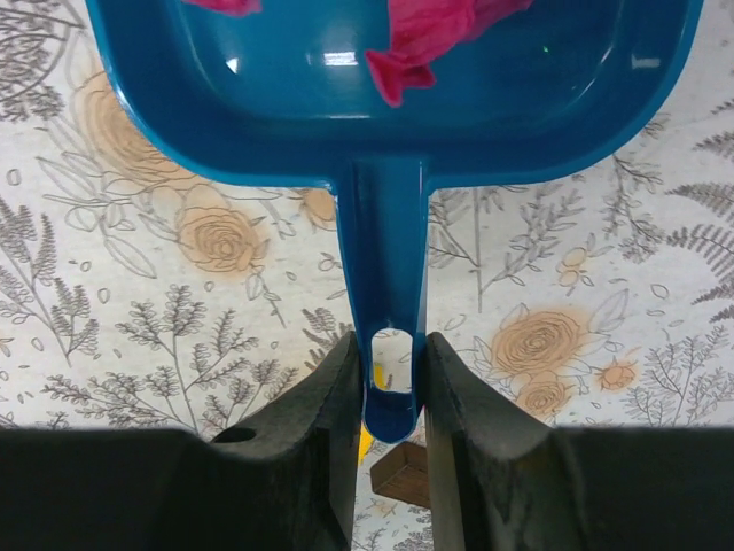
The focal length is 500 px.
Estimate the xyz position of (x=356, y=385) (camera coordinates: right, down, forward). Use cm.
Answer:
(-0.2, 2.6, 12.0)

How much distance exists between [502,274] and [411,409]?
80 millimetres

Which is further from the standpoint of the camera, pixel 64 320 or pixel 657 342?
pixel 657 342

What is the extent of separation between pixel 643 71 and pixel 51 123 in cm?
15.2

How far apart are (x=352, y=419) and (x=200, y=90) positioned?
0.084 metres

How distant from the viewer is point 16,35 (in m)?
0.131

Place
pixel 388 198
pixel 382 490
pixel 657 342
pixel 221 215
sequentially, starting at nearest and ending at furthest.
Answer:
pixel 388 198, pixel 221 215, pixel 657 342, pixel 382 490

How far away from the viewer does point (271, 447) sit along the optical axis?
7.0cm

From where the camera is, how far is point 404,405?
13.8cm

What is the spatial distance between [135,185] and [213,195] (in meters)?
0.023

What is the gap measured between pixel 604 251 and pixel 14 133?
0.202 meters

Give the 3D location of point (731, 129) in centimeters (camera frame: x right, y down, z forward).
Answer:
(12.6, -5.1, 16.4)

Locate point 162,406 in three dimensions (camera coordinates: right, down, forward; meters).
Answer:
(-0.089, 0.058, 0.221)

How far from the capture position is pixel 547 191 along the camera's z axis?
0.567ft

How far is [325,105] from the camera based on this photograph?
121 mm

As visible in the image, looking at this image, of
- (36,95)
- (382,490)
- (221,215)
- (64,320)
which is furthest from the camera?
(382,490)

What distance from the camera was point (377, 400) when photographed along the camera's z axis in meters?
0.138

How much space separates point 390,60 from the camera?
0.110 m

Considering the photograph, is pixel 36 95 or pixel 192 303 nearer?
pixel 36 95

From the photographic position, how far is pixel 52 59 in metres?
0.135

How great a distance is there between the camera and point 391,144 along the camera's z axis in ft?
0.381

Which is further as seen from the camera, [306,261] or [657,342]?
[657,342]

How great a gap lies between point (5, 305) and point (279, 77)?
5.36 inches
